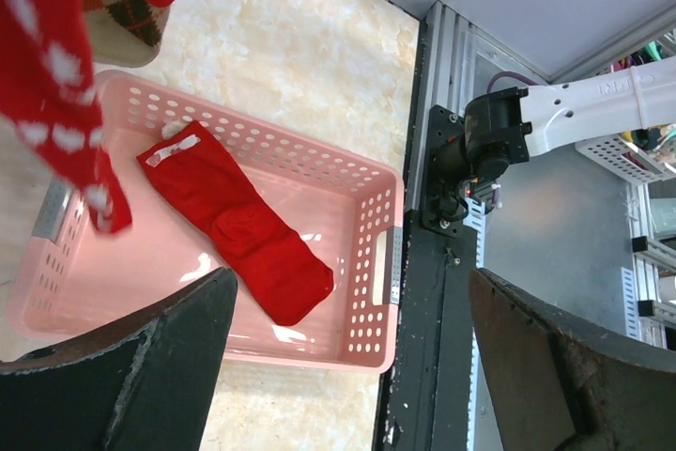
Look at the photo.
**Question:** Looking at this photo, what's the depth of the red sock @ (198, 178), in centimetres?
**Answer:** 39.4 centimetres.

**Question:** What is the maximum extent of the red sock @ (198, 178), in centimetres?
**Answer:** 21.5 centimetres.

**Question:** How wide does the red sock @ (198, 178) measure, in centimetres?
**Answer:** 6.8 centimetres.

